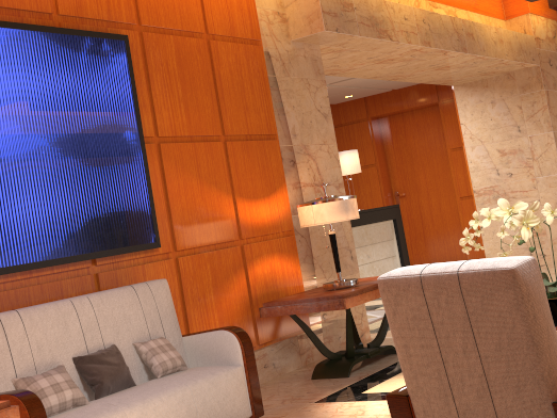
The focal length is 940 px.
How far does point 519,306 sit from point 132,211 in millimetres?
3847

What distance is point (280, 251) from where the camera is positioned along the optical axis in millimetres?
7606

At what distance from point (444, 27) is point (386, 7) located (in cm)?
147

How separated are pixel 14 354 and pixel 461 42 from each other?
7.48 meters

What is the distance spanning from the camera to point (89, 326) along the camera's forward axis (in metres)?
5.31

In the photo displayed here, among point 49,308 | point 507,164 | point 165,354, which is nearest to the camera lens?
point 49,308

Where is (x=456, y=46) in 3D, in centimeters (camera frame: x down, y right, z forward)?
(-185, 202, 1073)

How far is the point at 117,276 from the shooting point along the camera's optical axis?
5977 mm

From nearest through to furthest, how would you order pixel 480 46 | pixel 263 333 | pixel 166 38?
pixel 166 38, pixel 263 333, pixel 480 46

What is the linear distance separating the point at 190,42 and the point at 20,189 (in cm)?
217

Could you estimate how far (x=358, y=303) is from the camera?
673 cm

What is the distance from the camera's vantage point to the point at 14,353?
15.9 ft

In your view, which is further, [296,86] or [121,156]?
[296,86]

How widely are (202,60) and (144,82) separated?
760 mm

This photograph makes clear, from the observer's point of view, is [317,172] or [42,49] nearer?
[42,49]

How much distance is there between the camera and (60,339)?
16.7ft

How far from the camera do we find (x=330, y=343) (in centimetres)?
812

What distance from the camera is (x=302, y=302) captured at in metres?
6.79

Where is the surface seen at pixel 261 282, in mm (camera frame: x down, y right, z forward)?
(557, -133, 7314)

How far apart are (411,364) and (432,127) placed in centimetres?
1338

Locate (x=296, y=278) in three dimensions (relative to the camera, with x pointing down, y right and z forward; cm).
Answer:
(56, 14, 774)

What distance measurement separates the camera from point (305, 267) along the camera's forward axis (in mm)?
7966

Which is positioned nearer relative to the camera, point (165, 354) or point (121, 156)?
point (165, 354)
